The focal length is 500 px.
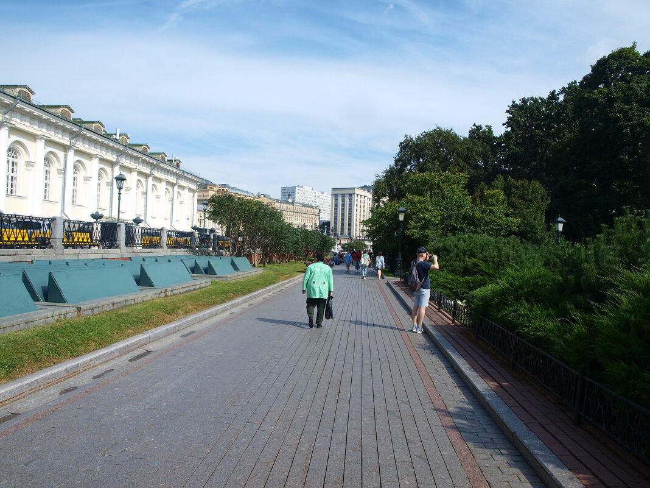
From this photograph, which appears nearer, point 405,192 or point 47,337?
point 47,337

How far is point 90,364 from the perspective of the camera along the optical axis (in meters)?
6.57

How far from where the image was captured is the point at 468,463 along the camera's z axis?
4.02 metres

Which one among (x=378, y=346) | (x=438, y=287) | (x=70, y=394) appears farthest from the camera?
(x=438, y=287)

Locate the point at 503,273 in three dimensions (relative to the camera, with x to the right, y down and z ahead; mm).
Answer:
(4096, 672, 11555)

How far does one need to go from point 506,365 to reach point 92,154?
40.5m

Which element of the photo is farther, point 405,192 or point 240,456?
point 405,192

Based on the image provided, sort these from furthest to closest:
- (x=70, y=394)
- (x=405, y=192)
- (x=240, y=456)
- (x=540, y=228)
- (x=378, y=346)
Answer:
(x=405, y=192), (x=540, y=228), (x=378, y=346), (x=70, y=394), (x=240, y=456)

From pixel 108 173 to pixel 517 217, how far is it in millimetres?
33546

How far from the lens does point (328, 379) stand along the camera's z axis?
21.1 ft

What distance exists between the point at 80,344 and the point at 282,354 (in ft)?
9.48

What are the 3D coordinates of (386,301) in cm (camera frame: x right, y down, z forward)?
(215, 200, 1752)

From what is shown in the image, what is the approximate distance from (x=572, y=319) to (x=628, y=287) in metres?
1.16

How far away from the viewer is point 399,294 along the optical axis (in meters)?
19.0

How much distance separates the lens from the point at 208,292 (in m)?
14.8

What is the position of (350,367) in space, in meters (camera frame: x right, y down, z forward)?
(0.36, 1.76, 7.19)

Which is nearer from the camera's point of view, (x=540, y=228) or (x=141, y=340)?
(x=141, y=340)

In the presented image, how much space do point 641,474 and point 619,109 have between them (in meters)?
32.3

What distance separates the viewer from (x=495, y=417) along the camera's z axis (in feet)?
16.5

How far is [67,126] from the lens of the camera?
36.6 meters

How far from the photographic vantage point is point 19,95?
33.7 m

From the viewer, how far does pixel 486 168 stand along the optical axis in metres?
46.5

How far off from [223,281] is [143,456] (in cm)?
1485
